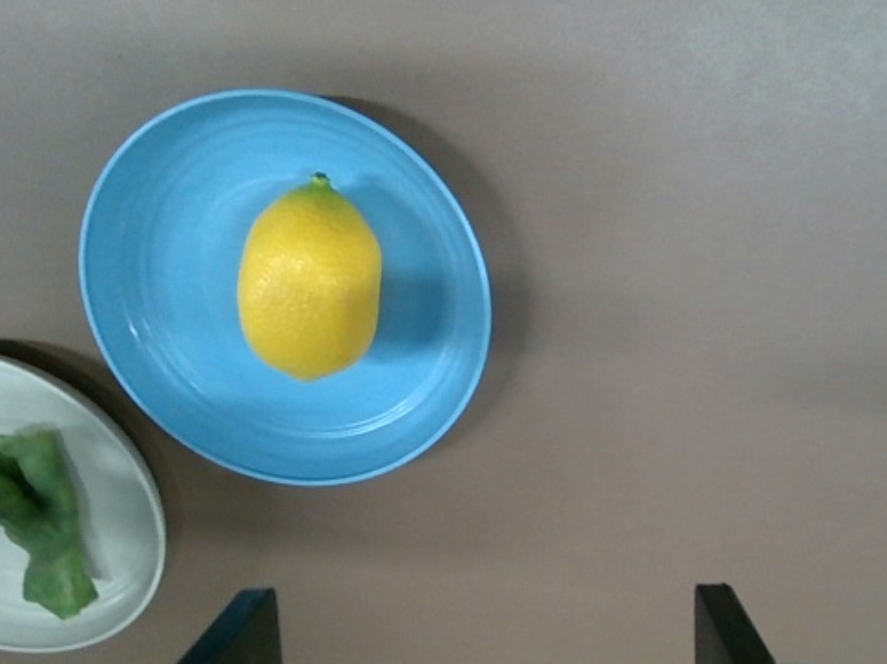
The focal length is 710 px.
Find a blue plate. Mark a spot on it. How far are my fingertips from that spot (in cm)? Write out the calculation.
Where the fingertips would meet: pixel (488, 595), depth ≈ 16.4 cm
Blue plate: pixel (156, 263), depth ≈ 34.2 cm
Ahead = object depth − fingertip depth = 34.2 − 16.4 = 17.8 cm
Right of the fingertips ≈ -17.4 cm
Down from the fingertips ≈ -9.6 cm
Straight-line distance = √(ahead² + right² + down²) = √(17.8² + (-17.4)² + (-9.6)²) = 26.7 cm
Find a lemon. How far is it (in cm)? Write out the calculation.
Pixel: (313, 283)
Opposite edges: (309, 181), (309, 380)
Size in pixels = 380 − 181 = 199 px
Actual size ≈ 8.7 cm
Distance = focal length × actual size ÷ size in pixels = 710 × 8.7 ÷ 199 = 31.0 cm
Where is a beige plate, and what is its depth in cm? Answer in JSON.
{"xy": [101, 502], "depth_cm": 39.5}
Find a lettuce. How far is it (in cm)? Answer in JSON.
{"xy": [31, 509], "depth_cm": 38.7}
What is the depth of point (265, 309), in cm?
29.3
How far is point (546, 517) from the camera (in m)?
0.395
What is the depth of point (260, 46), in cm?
31.6
